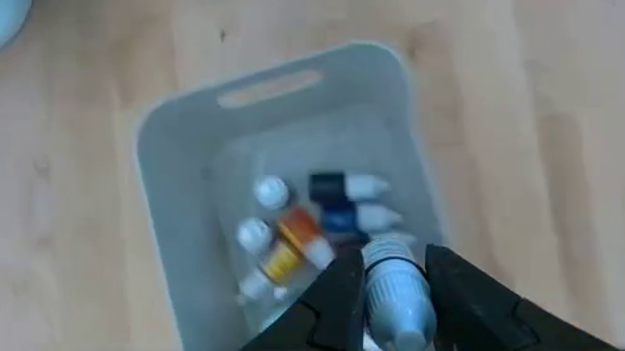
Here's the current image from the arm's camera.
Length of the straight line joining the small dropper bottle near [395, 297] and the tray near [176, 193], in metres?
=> I get 0.187 m.
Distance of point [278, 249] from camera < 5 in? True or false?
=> false
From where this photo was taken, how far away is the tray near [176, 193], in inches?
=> About 9.6 in from the camera.
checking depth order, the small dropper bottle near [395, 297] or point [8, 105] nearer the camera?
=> That would be the small dropper bottle near [395, 297].
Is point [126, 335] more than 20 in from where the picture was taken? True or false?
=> false
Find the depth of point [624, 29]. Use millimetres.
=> Looks like 260 mm.
